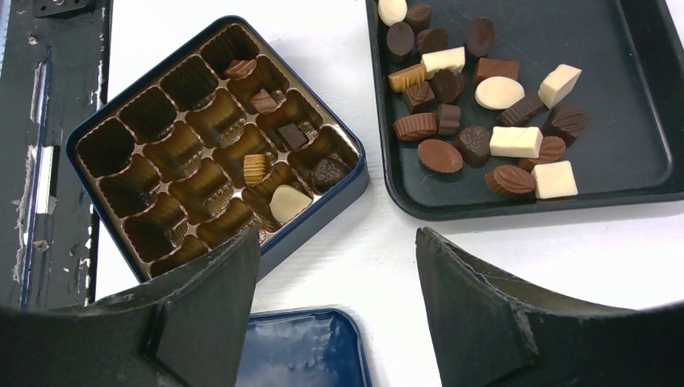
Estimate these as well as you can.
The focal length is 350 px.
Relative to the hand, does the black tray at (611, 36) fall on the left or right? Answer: right
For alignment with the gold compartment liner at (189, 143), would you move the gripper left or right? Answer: left
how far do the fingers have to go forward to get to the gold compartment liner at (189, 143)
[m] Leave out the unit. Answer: 0.151
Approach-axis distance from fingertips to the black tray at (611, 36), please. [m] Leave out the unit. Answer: 0.221
